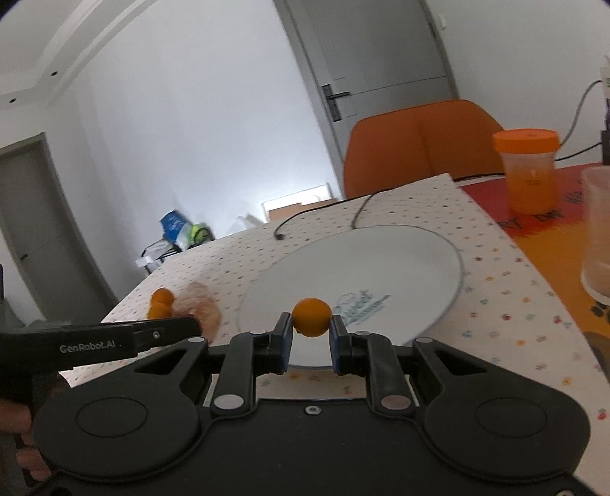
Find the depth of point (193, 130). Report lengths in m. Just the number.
1.740
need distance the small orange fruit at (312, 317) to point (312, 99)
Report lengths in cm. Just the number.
169.4
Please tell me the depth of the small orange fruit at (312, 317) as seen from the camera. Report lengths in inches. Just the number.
5.2
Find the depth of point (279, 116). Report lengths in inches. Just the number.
64.3
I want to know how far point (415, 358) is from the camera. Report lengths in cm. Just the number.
8.3
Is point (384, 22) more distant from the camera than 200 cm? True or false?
False
